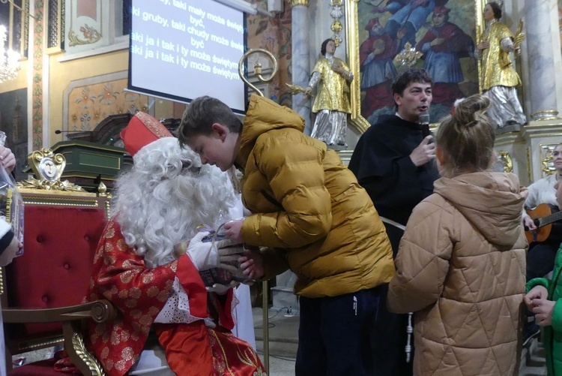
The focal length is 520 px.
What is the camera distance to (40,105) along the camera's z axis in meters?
10.8

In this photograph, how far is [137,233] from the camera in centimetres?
196

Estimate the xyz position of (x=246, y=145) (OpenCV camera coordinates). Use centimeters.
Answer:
(-11, -14, 170)

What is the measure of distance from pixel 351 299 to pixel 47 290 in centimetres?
133

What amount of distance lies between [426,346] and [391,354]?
2.07 feet

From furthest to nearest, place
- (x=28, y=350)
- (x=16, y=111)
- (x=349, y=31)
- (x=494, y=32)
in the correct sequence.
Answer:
(x=16, y=111)
(x=349, y=31)
(x=494, y=32)
(x=28, y=350)

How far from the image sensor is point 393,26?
7.41 metres

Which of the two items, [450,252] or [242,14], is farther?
[242,14]

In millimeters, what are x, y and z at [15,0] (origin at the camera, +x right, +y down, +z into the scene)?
(-5794, -4086, 11398)

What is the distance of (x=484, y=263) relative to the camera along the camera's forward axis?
5.49 ft

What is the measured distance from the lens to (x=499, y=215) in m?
1.66

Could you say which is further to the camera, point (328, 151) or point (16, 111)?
point (16, 111)

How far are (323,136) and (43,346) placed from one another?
5.43 metres

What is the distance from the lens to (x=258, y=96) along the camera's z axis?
1772 mm

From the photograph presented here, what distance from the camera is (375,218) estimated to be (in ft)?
5.74

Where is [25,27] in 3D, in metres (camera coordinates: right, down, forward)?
(-5.42, -3.40, 11.09)

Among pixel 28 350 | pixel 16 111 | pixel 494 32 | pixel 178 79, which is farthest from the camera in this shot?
pixel 16 111

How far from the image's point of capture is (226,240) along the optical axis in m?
1.82

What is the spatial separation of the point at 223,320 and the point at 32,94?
408 inches

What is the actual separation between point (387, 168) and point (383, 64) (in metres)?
5.22

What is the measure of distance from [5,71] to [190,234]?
29.6ft

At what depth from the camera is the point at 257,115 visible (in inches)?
65.5

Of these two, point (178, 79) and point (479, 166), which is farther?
point (178, 79)
